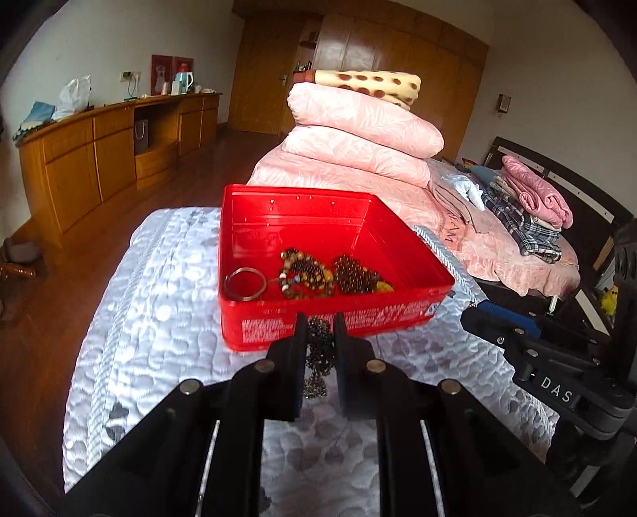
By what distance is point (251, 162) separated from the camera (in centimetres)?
222.9

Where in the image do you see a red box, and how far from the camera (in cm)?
[279,330], 19.8 cm

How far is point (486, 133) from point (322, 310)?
3.400 m

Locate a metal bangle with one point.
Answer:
(244, 283)

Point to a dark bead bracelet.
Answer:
(354, 275)

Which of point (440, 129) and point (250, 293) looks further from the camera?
point (440, 129)

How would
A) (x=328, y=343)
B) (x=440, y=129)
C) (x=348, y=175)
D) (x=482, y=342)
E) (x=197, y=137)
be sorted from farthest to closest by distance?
(x=440, y=129), (x=197, y=137), (x=348, y=175), (x=482, y=342), (x=328, y=343)

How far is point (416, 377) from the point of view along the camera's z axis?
220 mm

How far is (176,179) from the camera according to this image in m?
1.657

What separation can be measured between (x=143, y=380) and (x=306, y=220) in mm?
332

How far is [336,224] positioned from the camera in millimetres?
425

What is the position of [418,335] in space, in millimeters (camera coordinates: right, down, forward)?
(117, 89, 266)

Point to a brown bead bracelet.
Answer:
[305,275]

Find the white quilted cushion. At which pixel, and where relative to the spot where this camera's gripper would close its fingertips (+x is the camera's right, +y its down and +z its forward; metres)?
[159, 302], offset (-0.174, 0.010, 0.092)

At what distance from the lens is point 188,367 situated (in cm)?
18.0

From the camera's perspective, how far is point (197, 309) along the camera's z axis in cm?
23.2

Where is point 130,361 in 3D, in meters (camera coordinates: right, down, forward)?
(-0.175, 0.093, 0.161)

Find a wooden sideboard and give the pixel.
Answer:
[100,151]

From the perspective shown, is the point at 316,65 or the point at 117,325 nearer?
the point at 117,325

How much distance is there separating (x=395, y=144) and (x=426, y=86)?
2.744m

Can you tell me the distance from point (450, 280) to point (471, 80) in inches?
151.20

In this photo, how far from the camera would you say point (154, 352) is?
178 mm

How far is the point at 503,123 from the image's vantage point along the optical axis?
1932 millimetres
